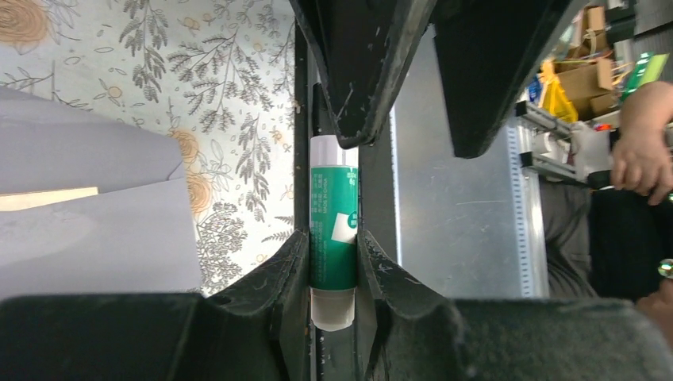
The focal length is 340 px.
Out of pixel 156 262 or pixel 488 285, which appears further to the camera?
pixel 488 285

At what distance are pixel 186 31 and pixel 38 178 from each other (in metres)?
0.176

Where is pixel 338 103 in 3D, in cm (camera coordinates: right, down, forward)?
(0.0, -2.6, 9.9)

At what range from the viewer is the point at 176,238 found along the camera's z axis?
287mm

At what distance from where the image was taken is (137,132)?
27.9 cm

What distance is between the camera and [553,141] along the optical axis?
0.824 metres

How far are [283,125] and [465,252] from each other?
0.356 meters

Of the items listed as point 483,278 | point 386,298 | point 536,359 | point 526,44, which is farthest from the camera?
point 483,278

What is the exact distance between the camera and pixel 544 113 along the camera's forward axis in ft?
2.487

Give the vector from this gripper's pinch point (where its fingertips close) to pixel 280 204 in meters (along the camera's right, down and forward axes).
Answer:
(-0.057, -0.008, 0.204)

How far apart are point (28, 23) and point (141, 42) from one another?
7.1 cm

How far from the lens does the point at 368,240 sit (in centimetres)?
12.7

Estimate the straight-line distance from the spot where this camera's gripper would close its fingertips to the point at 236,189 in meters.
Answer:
0.202

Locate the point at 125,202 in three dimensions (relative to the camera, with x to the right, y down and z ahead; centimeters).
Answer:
(-16.8, 0.6, 26.8)

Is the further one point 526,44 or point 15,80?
point 15,80

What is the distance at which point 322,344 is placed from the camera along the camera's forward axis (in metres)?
0.363

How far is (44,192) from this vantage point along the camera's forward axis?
238 mm

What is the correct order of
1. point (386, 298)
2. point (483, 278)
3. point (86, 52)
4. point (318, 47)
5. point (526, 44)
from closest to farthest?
point (386, 298)
point (318, 47)
point (526, 44)
point (86, 52)
point (483, 278)

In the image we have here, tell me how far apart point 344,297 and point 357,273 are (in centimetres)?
1.0

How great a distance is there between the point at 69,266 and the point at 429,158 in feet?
1.456

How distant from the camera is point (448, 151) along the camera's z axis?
55.0cm

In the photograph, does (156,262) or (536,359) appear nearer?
(536,359)

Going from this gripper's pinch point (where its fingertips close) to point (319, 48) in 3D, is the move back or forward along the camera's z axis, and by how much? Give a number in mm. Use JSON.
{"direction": "back", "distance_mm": 49}

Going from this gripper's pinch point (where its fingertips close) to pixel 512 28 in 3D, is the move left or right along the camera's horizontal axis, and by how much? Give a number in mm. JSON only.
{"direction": "right", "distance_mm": 68}

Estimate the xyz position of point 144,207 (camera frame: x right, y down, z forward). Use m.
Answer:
(-0.157, 0.011, 0.275)

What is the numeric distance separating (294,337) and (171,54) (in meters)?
0.302

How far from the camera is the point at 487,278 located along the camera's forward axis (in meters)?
0.575
